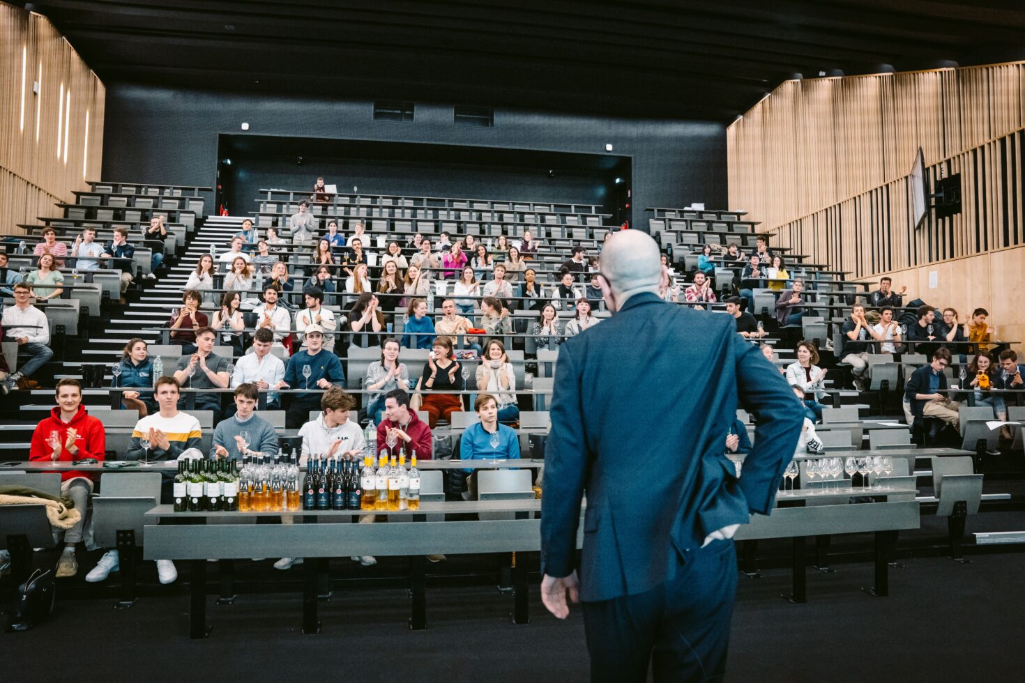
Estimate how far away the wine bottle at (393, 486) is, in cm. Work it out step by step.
Opposite edges: (394, 455), (393, 510)
Actual span ≈ 25.2 cm
Span in pixels = √((394 - 393)² + (510 - 455)²) = 55 px
Focal length ≈ 720 px
Distance = focal length × actual span / span in pixels = 720 × 25.2 / 55 = 329.9 cm
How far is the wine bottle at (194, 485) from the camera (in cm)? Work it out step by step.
Opposite edges: (195, 459), (195, 511)
Actual span ≈ 22.5 cm
Span in pixels = 511 - 459 = 52 px
Distance = focal length × actual span / span in pixels = 720 × 22.5 / 52 = 311.5 cm
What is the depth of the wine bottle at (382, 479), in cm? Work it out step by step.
Opposite edges: (382, 449), (381, 510)
Actual span ≈ 27.4 cm
Span in pixels = √((382 - 381)² + (510 - 449)²) = 61 px
Distance = focal length × actual span / span in pixels = 720 × 27.4 / 61 = 323.4 cm
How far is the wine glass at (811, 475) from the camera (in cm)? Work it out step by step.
Opposite edges: (811, 458), (811, 488)
Actual span ≈ 16.1 cm
Span in pixels = 488 - 458 = 30 px
Distance = focal length × actual span / span in pixels = 720 × 16.1 / 30 = 386.4 cm
